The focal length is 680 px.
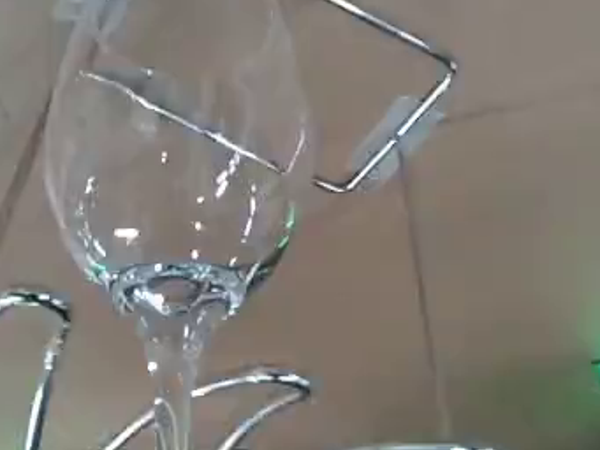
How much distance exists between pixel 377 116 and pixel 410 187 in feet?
0.211

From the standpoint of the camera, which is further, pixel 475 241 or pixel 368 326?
pixel 368 326

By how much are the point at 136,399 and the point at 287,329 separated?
0.670 feet

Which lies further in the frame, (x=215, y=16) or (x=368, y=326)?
(x=368, y=326)

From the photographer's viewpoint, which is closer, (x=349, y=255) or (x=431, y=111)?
(x=431, y=111)

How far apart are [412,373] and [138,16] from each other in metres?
0.425

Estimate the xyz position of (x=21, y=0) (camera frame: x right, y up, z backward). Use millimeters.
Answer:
(-152, 123, -364)

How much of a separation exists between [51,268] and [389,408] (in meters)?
0.363

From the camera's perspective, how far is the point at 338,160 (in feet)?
1.483

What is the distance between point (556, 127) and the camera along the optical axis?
1.431 feet

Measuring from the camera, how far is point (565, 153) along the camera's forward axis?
1.482 ft

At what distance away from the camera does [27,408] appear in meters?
0.696

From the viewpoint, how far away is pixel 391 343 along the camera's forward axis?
60.3cm

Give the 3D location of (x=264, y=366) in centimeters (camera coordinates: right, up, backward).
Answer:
(-3.3, -13.3, -63.0)

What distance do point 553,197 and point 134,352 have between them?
37.3 centimetres

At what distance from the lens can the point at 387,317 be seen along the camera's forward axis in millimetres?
575

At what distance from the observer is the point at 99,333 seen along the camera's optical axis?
1.942 feet

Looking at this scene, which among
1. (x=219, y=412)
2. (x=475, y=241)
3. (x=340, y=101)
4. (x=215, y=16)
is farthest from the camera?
(x=219, y=412)

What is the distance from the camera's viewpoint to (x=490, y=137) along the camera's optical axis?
1.445ft

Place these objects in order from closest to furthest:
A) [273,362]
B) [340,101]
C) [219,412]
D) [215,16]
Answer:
[215,16]
[340,101]
[273,362]
[219,412]

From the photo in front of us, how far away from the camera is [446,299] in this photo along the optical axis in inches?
22.03

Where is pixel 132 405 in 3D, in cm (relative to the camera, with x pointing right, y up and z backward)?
(-17.4, -18.8, -68.6)

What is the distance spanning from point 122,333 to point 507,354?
1.118ft
